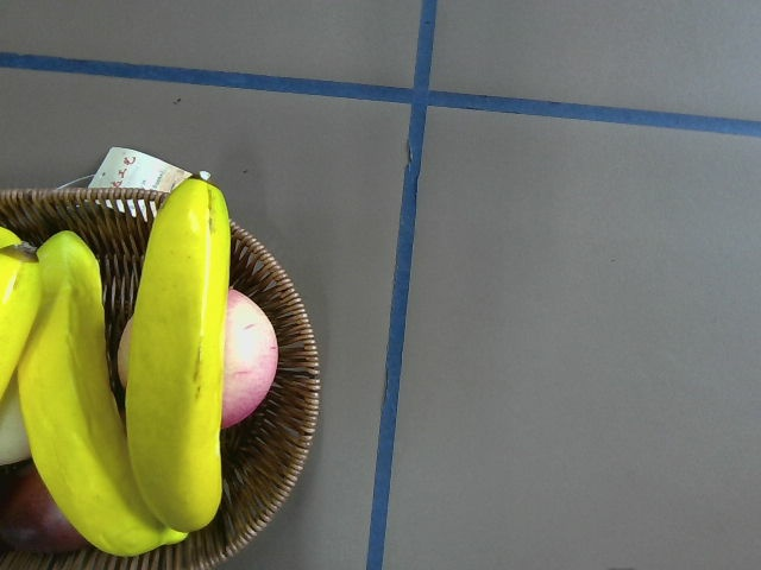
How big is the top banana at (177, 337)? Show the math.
Actual size ≈ 16.0 cm
Opposite edges: (170, 526), (183, 181)
Size in the image = √((183 - 170)² + (526 - 181)²) = 345 px
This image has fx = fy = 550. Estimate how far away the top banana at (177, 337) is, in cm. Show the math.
Distance = focal length × actual size / size in the image = 550 × 16.0 / 345 = 25.5 cm
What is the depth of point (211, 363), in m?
0.24
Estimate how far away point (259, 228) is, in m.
0.36
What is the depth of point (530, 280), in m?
0.36
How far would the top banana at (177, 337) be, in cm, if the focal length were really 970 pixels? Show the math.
Distance = focal length × actual size / size in the image = 970 × 16.0 / 345 = 45.0 cm
